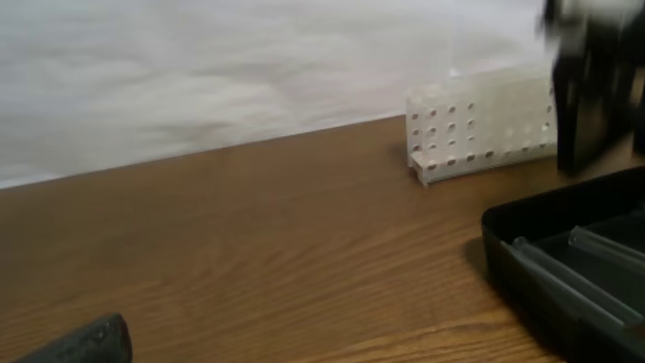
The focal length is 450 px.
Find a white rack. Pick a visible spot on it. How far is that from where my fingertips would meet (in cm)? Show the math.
Where the fingertips would meet: pixel (347, 343), depth ≈ 9.6 cm
White rack: pixel (481, 118), depth ≈ 47.2 cm
Forward = object depth - fingertip depth = 47.2 - 9.6 = 37.6 cm
Right of the fingertips ≈ 14.2 cm
Down from the fingertips ≈ -9.6 cm
Straight-line distance = sqrt(forward^2 + right^2 + down^2) = sqrt(37.6^2 + 14.2^2 + (-9.6)^2) = 41.3 cm
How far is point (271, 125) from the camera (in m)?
0.630
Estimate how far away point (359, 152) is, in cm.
57.0
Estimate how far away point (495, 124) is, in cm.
47.9
